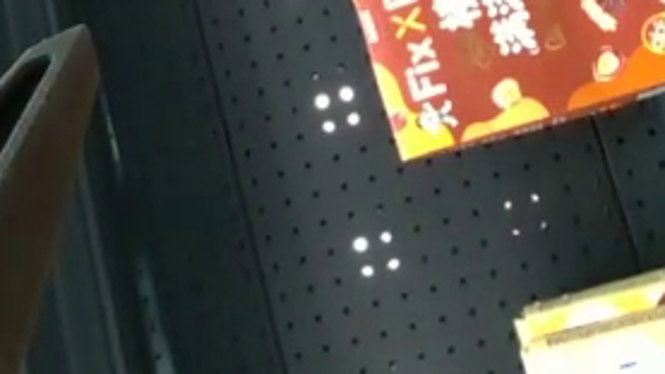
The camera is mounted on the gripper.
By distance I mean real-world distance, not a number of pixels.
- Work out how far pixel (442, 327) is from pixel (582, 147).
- Approx. 169 millimetres.
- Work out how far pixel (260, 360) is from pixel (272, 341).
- Approx. 18 millimetres.
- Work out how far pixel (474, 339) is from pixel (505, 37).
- Approx. 290 millimetres.
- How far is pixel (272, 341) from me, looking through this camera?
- Approx. 630 millimetres.
